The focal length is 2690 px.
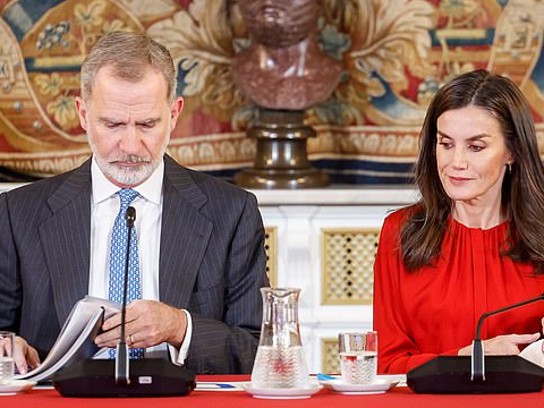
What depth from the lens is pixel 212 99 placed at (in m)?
10.2

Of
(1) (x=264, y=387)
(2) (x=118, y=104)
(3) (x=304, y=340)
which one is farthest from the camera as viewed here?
(3) (x=304, y=340)

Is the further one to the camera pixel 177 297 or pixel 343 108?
pixel 343 108

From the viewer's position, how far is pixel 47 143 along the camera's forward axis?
10052 mm

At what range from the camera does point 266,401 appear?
481cm

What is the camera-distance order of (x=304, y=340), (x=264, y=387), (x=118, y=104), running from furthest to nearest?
1. (x=304, y=340)
2. (x=118, y=104)
3. (x=264, y=387)

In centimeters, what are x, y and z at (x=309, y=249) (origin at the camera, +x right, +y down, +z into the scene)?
(13, 16, 953)

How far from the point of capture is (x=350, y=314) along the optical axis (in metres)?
9.54

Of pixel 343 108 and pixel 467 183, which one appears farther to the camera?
pixel 343 108

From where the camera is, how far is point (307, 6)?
9.38m

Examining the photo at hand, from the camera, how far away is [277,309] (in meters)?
4.98

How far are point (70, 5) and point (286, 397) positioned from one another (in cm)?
528

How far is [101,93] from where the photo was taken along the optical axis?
625 centimetres

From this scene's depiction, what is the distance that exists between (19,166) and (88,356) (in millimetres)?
3998

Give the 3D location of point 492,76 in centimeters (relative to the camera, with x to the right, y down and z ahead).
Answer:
(56, -32, 680)

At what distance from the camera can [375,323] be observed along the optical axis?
6615mm

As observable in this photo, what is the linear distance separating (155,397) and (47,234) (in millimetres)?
1574

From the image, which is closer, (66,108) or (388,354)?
(388,354)

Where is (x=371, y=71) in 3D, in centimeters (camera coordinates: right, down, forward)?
(37, -50, 1018)

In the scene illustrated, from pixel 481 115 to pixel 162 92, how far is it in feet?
2.77

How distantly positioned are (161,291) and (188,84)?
12.5 ft

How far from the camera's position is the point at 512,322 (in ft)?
21.1

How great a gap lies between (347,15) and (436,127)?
11.4 ft
